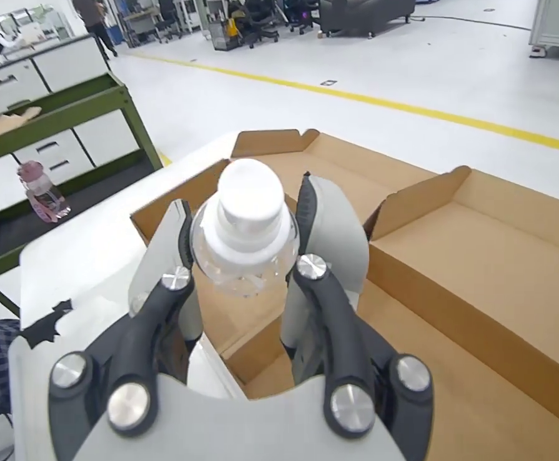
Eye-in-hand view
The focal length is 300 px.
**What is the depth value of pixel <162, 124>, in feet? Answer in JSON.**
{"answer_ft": 8.2}

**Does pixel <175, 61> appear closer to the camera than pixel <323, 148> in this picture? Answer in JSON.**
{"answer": false}

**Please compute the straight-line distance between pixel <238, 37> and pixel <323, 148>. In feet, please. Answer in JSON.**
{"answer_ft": 13.9}

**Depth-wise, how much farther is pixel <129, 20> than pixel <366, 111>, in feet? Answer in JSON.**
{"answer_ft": 9.4}

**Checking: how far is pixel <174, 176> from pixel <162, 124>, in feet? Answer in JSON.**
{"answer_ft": 7.0}

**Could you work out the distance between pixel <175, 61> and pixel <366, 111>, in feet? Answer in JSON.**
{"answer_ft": 11.5}

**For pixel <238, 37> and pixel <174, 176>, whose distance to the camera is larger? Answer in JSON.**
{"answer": "pixel <238, 37>"}

